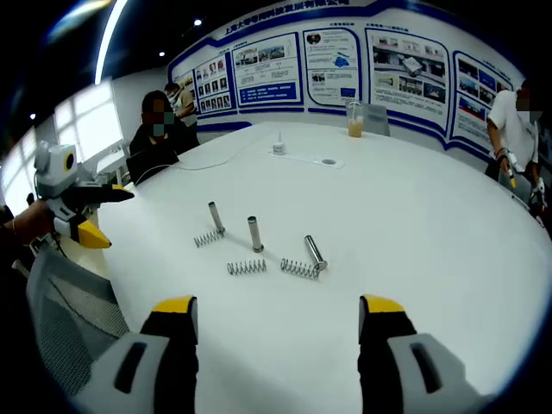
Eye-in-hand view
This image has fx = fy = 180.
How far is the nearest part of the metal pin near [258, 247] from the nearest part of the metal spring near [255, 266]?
Roughly 1.5 cm

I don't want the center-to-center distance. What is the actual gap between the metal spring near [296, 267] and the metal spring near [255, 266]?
Roughly 1.9 cm

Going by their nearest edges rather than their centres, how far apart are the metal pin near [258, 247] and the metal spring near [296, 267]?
Roughly 3.8 cm

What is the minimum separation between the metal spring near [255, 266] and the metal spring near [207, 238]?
Roughly 6.5 cm

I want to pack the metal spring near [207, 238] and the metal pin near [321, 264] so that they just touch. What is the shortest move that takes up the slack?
Roughly 13.5 cm

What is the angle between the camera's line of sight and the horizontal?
Roughly 35 degrees

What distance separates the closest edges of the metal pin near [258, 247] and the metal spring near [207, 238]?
Roughly 6.4 cm

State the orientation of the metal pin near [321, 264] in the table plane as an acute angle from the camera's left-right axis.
Roughly 75 degrees

